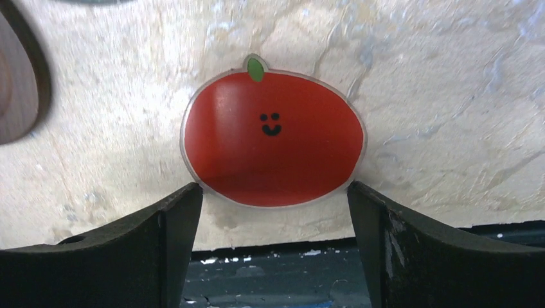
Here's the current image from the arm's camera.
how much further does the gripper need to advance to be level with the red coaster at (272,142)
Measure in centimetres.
0.8
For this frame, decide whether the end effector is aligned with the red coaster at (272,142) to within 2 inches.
Yes
